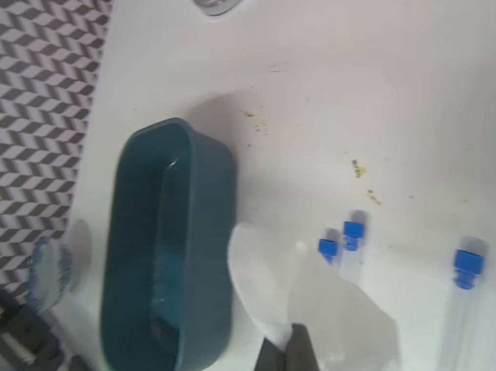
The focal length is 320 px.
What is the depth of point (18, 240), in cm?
63.6
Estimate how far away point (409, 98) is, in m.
0.24
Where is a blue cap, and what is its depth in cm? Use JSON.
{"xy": [467, 263], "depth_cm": 19.7}
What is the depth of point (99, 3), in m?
0.71
